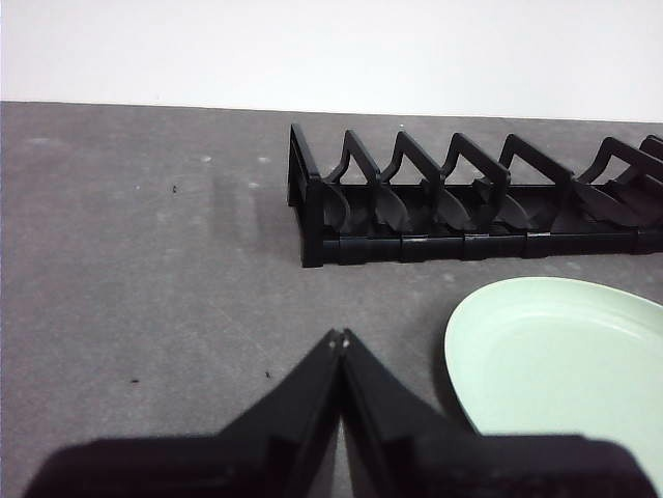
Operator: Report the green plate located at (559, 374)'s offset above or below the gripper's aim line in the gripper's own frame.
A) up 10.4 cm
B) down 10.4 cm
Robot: B)
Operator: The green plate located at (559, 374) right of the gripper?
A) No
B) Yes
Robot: B)
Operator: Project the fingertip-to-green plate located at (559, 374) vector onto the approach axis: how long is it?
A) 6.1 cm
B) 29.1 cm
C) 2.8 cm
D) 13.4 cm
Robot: D)
